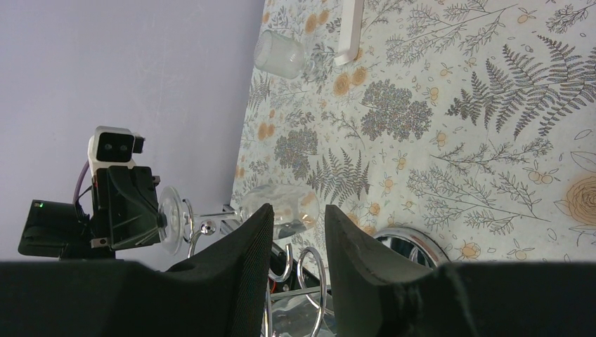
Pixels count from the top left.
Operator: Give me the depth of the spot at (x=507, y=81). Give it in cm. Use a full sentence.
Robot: Along the camera's viewing axis, the spot at (x=507, y=81) is 31.3 cm out.
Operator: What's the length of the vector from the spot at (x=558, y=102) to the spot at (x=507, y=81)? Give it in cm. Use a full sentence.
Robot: The distance of the spot at (x=558, y=102) from the spot at (x=507, y=81) is about 5.2 cm.
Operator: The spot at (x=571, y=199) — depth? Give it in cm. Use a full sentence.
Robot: From where the picture was taken, the spot at (x=571, y=199) is about 26.4 cm away.
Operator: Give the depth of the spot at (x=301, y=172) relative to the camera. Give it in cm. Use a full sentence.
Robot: The spot at (x=301, y=172) is at a depth of 59.7 cm.
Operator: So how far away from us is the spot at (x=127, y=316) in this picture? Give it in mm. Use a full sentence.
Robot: The distance between the lens and the spot at (x=127, y=316) is 32 mm.
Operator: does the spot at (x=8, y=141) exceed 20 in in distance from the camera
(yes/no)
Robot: Yes.
